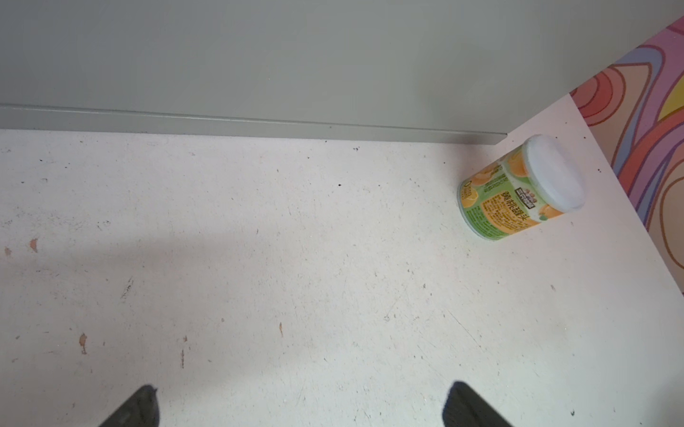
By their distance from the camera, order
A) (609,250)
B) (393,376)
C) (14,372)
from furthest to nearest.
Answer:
(609,250) → (393,376) → (14,372)

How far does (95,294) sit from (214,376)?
0.290 ft

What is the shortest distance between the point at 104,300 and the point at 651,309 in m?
0.665

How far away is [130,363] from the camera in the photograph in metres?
0.173

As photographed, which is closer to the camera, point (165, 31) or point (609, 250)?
point (165, 31)

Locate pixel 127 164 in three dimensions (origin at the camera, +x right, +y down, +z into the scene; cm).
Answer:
(-15.6, -3.3, 21.4)

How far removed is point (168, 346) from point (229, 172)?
0.129 metres

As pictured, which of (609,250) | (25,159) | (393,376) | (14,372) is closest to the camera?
(14,372)

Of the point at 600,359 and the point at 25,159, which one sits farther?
the point at 600,359

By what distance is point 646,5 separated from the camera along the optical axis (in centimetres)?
29.6

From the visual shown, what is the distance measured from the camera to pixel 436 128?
0.374m

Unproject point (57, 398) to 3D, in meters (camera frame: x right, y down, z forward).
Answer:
(-0.154, 0.094, 0.151)

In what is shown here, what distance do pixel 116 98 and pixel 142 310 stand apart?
0.131 m

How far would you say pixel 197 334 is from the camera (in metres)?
0.198

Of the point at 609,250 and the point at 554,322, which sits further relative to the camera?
the point at 609,250

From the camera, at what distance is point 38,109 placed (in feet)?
0.590

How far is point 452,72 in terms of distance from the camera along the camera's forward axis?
29.1 centimetres

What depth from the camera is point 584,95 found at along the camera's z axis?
2.347 ft

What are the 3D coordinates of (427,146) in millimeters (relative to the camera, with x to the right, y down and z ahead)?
(97, -74, 396)

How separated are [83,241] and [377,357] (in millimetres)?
226

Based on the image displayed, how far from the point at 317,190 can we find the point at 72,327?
20.0cm

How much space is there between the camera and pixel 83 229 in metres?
0.185

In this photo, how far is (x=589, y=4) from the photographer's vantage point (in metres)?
0.270
